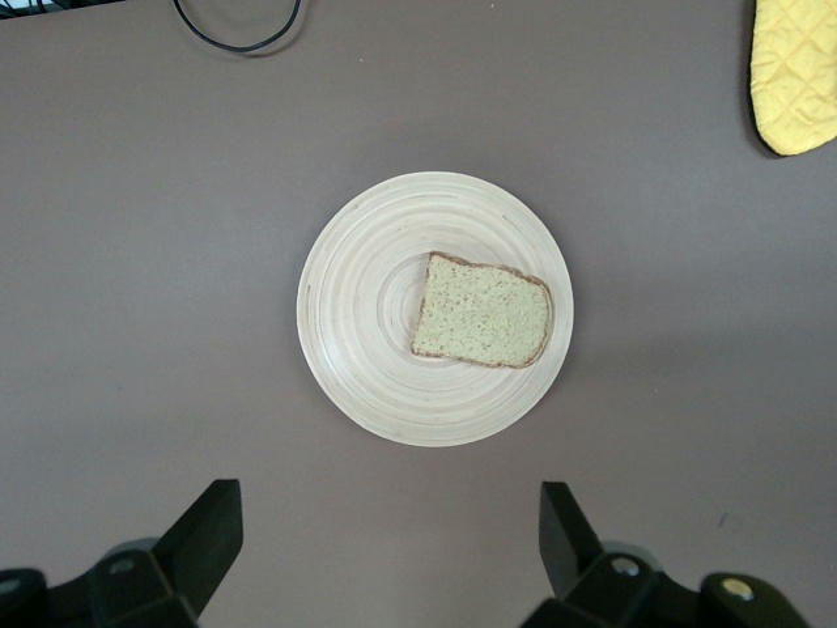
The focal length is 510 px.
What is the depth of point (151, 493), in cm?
63.7
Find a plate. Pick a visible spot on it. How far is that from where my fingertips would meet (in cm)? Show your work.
Where the fingertips would meet: at (390, 511), depth ~ 16.4 cm
Plate: at (361, 284), depth ~ 57.8 cm
Forward = object depth - fingertip depth = 57.8 - 16.4 = 41.4 cm
Right of the fingertips ~ -5.9 cm
Down from the fingertips ~ -10.2 cm
Distance = sqrt(forward**2 + right**2 + down**2) = sqrt(41.4**2 + (-5.9)**2 + (-10.2)**2) = 43.0 cm
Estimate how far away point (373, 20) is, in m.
0.561
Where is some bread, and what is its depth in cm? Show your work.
Position in the image: (484, 314)
Edge pixels: (422, 302), (549, 327)
Size in pixels = sqrt((549 - 422)**2 + (327 - 302)**2) = 129 px
Real size ~ 14.0 cm
Depth = focal length * real size / size in pixels = 510 * 14.0 / 129 = 55.3 cm
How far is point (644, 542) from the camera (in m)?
0.610
